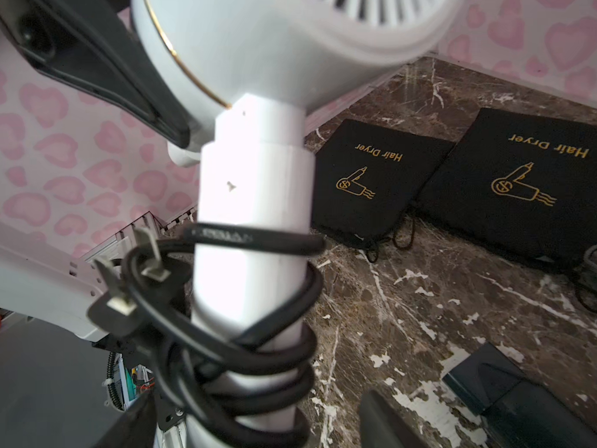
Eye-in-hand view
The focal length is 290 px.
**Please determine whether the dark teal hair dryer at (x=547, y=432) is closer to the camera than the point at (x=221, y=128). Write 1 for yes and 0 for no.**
0

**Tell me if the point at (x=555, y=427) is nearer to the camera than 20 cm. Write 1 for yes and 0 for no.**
0

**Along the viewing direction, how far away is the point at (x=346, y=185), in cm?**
55 cm, roughly.

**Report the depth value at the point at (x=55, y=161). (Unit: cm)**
The depth is 47 cm.

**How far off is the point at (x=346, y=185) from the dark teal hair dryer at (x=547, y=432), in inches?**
Just about 15 in.

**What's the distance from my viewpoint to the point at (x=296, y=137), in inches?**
That's 3 in.

